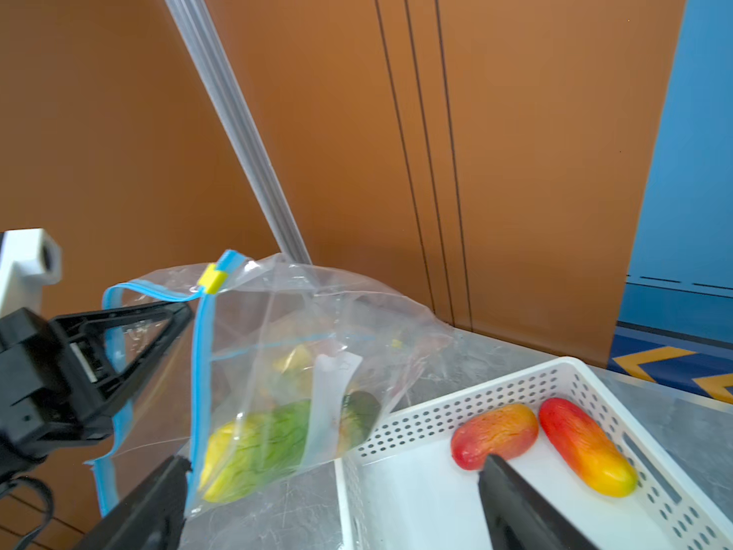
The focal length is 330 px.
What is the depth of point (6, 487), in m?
0.193
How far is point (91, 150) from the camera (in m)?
0.513
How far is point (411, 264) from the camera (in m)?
0.653
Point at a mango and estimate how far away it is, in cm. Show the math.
Pixel: (577, 436)
Opposite edges: (567, 464), (604, 434)
Span in pixels = √((604 − 567)² + (464 − 434)²) = 48 px
True span ≈ 5.4 cm
Distance from the camera = focal length × true span / span in pixels = 330 × 5.4 / 48 = 37.1 cm
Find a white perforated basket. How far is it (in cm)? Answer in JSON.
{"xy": [411, 509], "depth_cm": 44.4}
